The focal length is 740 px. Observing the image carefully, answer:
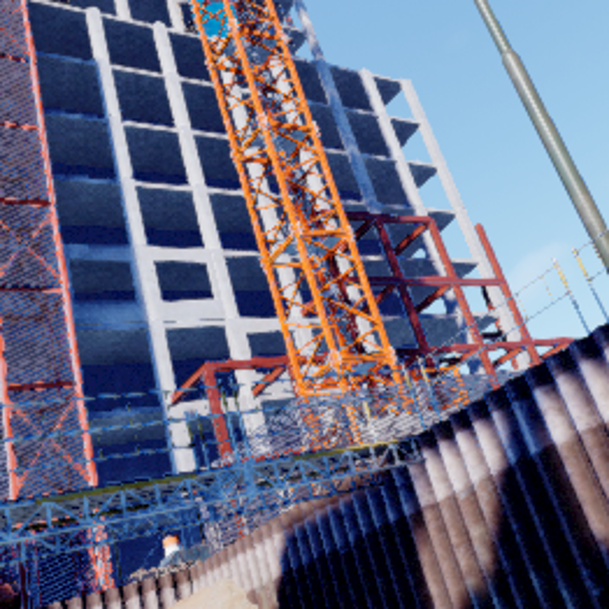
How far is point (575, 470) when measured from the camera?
11.2 m

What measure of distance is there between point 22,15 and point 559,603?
115 feet

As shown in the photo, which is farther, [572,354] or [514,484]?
[514,484]

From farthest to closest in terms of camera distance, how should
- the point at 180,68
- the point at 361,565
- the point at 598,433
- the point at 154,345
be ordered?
the point at 180,68 → the point at 154,345 → the point at 361,565 → the point at 598,433

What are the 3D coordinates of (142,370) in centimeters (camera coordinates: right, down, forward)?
(-787, 314, 3820)

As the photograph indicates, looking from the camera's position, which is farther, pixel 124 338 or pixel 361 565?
pixel 124 338

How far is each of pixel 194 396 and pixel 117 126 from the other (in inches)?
575

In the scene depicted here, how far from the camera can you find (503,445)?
1250 cm

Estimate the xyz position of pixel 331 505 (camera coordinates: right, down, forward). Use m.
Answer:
(0.66, 4.29, 16.56)

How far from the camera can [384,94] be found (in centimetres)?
5636

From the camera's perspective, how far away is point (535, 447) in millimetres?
11819

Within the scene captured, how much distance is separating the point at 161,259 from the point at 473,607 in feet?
87.5

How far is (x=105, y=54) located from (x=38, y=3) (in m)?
4.57

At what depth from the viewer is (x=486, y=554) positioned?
42.1 feet

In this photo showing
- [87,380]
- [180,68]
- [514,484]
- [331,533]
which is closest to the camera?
[514,484]

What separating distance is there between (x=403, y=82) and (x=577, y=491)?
4891cm

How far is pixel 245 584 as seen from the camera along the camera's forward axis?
19.7 metres

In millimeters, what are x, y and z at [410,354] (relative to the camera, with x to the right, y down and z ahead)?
(5391, 2359, 36935)

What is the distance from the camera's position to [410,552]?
14.5 m

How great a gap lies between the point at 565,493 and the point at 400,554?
13.8 ft

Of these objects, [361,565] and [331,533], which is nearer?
[361,565]

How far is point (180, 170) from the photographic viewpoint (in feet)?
148

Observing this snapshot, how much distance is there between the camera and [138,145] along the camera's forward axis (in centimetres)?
4176
